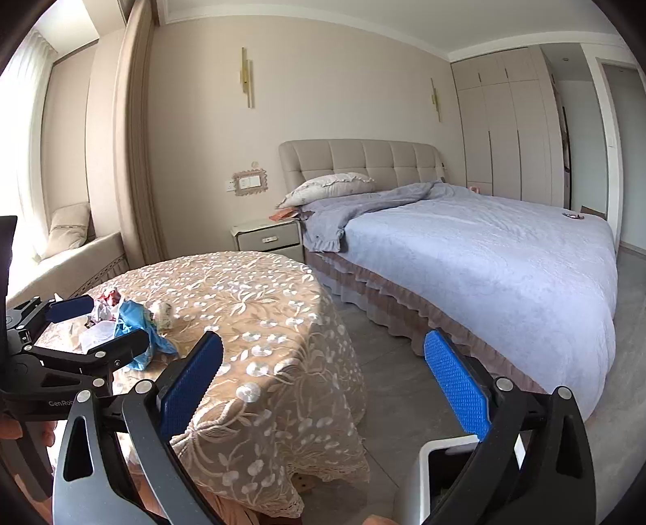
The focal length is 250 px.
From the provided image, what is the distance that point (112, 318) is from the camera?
0.32 m

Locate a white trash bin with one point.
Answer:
(430, 470)

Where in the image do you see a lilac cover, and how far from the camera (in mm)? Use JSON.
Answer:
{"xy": [487, 266], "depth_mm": 592}

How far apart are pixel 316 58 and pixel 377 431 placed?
2733 millimetres

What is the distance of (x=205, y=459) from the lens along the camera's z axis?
0.15 meters

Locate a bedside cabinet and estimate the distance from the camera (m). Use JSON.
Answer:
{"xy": [269, 237], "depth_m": 1.736}

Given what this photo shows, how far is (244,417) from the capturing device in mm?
191

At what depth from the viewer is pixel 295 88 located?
5.948 ft

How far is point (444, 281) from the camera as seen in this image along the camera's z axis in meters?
0.72

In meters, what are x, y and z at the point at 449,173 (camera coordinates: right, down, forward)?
(1.655, -1.167, 2.831)

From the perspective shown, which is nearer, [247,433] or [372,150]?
[247,433]

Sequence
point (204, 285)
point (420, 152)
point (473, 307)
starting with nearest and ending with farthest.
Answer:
point (204, 285) < point (473, 307) < point (420, 152)

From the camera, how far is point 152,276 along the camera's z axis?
1.957ft

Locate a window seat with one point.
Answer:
(68, 258)

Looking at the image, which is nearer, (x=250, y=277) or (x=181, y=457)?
(x=181, y=457)

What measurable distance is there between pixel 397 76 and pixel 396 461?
126.42 inches

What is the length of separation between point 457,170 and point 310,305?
3387 millimetres

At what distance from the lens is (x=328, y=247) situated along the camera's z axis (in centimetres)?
137.7

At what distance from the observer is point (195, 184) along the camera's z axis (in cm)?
170.8

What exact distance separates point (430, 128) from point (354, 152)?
1266 millimetres

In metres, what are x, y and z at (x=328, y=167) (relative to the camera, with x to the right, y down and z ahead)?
(0.046, -0.805, 2.020)
